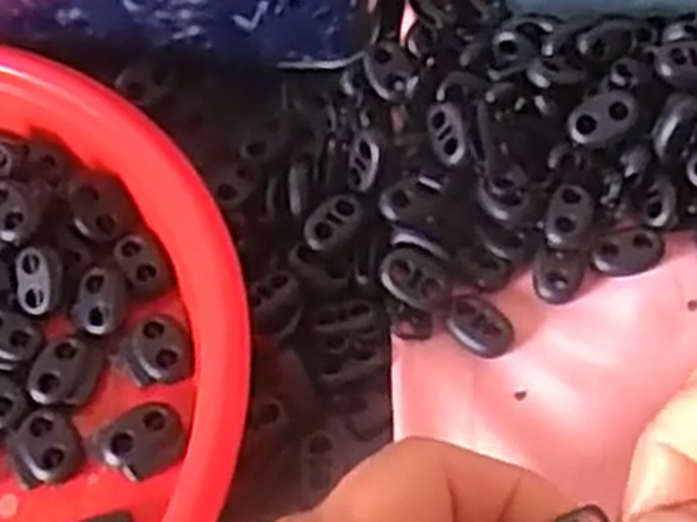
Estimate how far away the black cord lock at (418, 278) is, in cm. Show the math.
Edges: (382, 260), (448, 297)
Real size ≈ 2.1 cm
Apparent size = √((448 - 382)² + (297 - 260)²) = 76 px
Focal length ≈ 1090 px
Depth = focal length × real size / apparent size = 1090 × 2.1 / 76 = 30.1 cm
